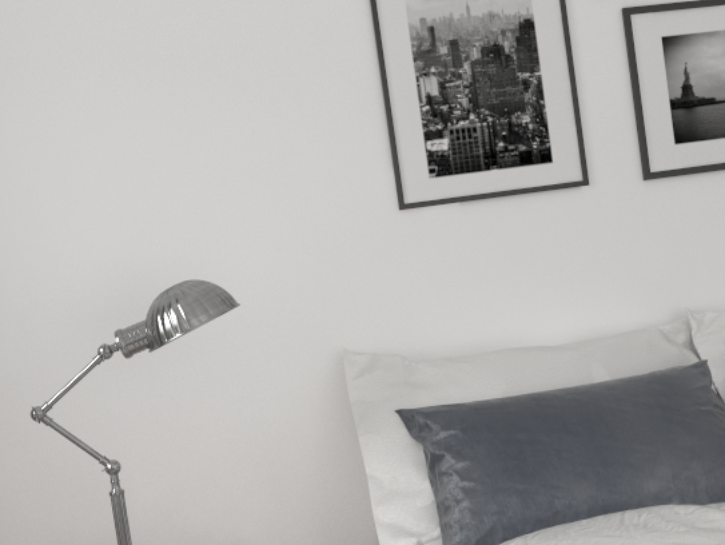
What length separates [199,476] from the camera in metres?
3.17

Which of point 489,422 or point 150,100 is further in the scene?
point 150,100

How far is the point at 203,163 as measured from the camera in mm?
3179

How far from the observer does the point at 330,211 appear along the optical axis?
10.6 feet

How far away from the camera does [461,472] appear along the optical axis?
267 cm

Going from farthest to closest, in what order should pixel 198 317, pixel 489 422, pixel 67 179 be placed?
pixel 67 179
pixel 489 422
pixel 198 317

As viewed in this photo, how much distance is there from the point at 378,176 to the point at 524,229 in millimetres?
433

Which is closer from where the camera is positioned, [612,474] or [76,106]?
[612,474]

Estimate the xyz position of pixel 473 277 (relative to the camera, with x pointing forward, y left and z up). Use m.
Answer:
(3.27, -0.31, -0.01)

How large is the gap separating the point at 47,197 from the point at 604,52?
1.56m

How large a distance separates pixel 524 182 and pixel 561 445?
89 cm

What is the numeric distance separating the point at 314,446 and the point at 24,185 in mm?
1016

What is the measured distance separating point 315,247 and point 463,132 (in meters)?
0.52

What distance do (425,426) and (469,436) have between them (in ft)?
0.45

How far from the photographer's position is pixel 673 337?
10.7ft

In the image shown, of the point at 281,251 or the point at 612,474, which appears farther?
the point at 281,251

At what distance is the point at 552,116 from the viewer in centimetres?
330

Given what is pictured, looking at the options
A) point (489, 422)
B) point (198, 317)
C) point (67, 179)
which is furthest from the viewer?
point (67, 179)

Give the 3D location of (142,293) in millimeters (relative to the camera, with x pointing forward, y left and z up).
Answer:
(3152, 576, -56)

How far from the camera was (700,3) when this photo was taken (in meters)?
3.36

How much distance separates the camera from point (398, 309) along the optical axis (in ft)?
10.6

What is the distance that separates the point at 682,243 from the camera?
11.0ft

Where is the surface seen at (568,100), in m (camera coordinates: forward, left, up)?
(3.31, -0.58, 0.48)
